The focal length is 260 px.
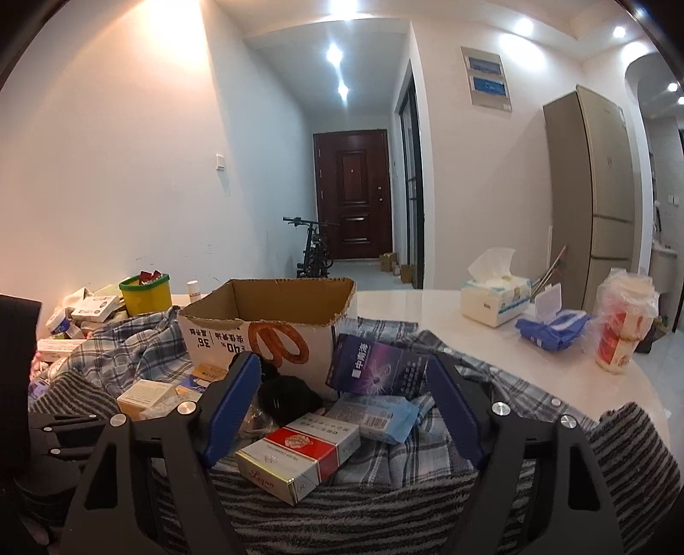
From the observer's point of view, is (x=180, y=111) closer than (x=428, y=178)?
Yes

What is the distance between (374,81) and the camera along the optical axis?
2.35 m

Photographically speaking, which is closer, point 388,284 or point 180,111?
point 180,111

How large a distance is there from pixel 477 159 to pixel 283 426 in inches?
68.60

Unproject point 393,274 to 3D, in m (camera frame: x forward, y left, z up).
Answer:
(3.447, -0.703, 0.145)

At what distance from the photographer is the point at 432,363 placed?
0.338ft

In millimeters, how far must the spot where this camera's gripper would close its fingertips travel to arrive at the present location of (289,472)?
89

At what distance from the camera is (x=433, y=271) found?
1.64 meters

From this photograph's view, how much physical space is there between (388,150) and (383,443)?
4.30 meters

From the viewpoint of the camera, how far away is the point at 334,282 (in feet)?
1.16

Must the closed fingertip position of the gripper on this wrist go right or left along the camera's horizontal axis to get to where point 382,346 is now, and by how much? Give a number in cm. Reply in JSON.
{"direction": "right", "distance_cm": 3.7}

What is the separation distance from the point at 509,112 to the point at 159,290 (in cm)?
209.3

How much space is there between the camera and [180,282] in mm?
1030

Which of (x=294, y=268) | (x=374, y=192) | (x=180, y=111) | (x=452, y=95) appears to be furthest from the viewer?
(x=374, y=192)

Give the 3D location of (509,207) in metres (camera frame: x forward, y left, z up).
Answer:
(1.423, -1.115, 0.515)

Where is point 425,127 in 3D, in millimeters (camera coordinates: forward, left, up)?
(1446, -555, 1038)

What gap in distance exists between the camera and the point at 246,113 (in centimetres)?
153.5

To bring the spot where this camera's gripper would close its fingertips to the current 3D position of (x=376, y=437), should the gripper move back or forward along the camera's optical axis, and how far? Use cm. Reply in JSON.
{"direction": "forward", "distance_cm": 5.4}

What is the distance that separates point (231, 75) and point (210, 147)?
25.59 inches

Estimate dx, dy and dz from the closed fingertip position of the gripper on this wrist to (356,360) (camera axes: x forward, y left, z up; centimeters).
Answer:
(9.2, -1.2, -2.9)

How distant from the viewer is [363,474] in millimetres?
160

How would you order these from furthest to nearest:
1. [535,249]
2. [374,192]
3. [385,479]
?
1. [374,192]
2. [535,249]
3. [385,479]

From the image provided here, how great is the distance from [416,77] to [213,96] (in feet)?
4.52

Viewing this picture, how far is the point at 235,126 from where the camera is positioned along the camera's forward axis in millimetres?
1431

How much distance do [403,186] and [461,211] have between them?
1905mm

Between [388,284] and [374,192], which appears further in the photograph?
[374,192]

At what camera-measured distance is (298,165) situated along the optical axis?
301.5 cm
